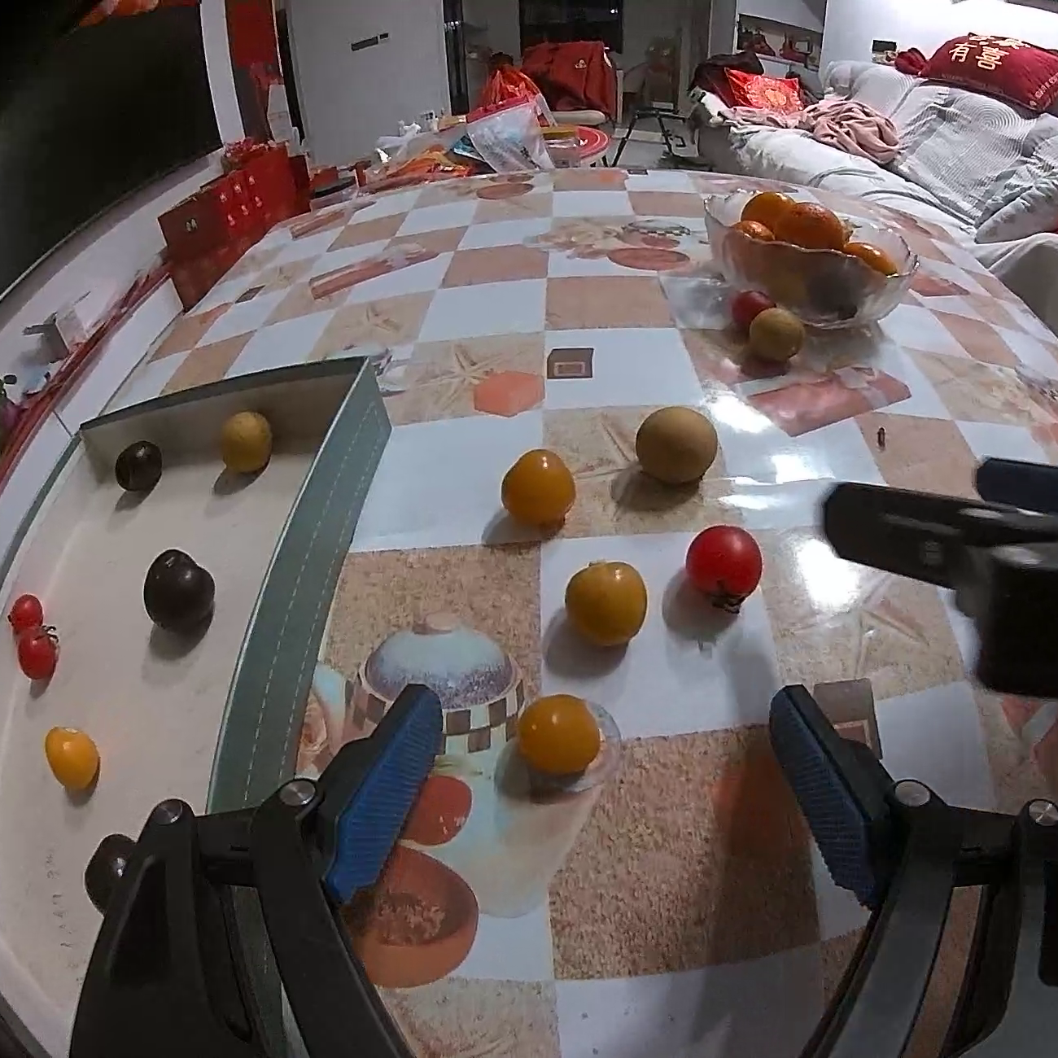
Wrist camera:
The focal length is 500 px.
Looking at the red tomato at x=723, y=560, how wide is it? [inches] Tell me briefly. The red tomato at x=723, y=560: about 0.8 inches.
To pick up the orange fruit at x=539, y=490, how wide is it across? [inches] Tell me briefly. About 0.8 inches across.
